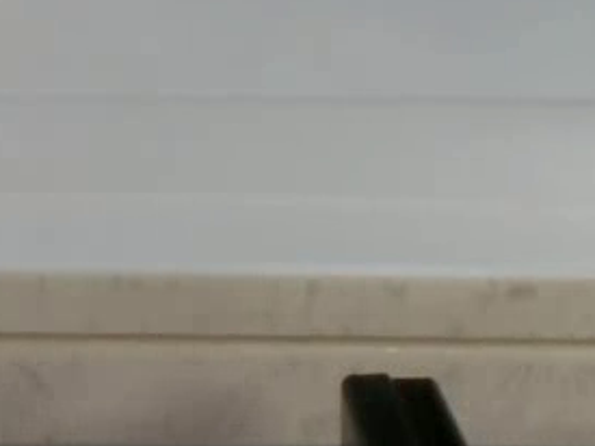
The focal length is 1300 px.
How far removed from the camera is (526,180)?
0.275 m

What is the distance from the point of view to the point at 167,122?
27.6 centimetres

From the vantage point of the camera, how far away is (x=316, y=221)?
256 mm

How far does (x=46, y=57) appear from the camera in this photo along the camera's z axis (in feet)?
0.946

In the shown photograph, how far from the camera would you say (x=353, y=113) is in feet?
0.937

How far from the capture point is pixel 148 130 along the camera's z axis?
0.272 meters

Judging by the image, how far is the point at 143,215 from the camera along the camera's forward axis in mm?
252
